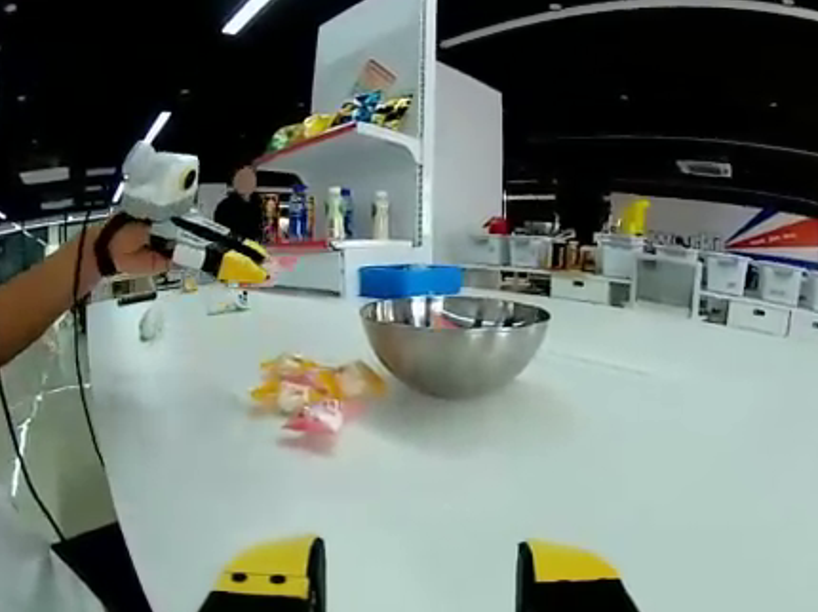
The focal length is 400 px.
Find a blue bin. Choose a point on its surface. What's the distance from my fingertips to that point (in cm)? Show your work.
Where the fingertips would meet: at (463, 512), depth ≈ 12.8 cm
Blue bin: at (383, 282), depth ≈ 111.4 cm
Ahead = object depth - fingertip depth = 111.4 - 12.8 = 98.6 cm
Right of the fingertips ≈ -14.1 cm
Down from the fingertips ≈ -24.3 cm
Straight-line distance = √(ahead² + right² + down²) = √(98.6² + (-14.1)² + (-24.3)²) = 102.5 cm
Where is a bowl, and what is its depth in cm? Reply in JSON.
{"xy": [451, 346], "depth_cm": 33.8}
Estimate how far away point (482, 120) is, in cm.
325.9
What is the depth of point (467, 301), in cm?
50.6
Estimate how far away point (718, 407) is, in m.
0.377
